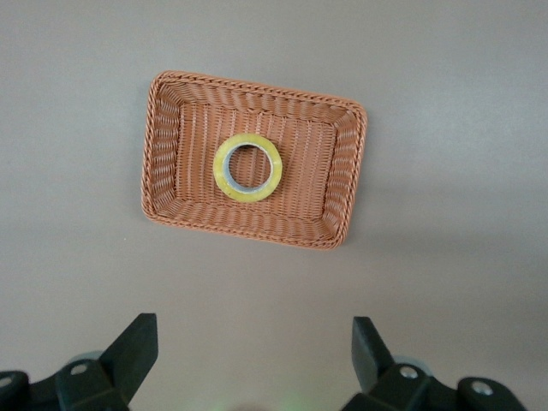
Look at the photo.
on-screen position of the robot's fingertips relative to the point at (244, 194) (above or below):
below
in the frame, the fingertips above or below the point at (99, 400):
above
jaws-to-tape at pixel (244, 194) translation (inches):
left: 2, up: 2, forward: 16
